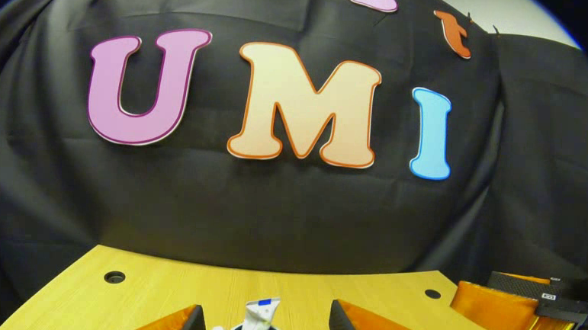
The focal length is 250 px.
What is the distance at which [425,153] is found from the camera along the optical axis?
0.600 m

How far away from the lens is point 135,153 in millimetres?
453

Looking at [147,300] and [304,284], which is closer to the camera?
[147,300]

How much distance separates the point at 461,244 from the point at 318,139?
2.263 ft

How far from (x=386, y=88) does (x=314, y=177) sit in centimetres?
31.3

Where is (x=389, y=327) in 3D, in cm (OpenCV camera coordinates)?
(5.3, 9.1, 9.2)

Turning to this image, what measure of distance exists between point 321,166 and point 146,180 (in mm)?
395

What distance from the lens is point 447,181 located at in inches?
24.82

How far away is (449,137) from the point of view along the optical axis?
61.2cm

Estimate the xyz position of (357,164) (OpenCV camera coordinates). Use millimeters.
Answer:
(149, -5, 564)

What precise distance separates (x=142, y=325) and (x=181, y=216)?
29.2 centimetres

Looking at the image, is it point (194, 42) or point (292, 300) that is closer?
point (194, 42)

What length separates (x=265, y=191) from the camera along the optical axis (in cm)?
53.3

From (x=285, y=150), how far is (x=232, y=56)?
0.266m

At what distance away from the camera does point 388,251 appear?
0.630m

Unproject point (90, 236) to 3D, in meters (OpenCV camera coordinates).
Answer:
(-0.540, 0.193, 0.454)

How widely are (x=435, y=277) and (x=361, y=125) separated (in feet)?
2.056

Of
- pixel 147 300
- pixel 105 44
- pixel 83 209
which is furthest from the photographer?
pixel 83 209

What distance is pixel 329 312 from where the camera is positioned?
0.438m

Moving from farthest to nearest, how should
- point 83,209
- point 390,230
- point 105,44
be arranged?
point 390,230 → point 83,209 → point 105,44

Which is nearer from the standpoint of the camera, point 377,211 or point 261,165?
point 261,165

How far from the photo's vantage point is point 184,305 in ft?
1.196

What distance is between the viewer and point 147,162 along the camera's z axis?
1.522 ft
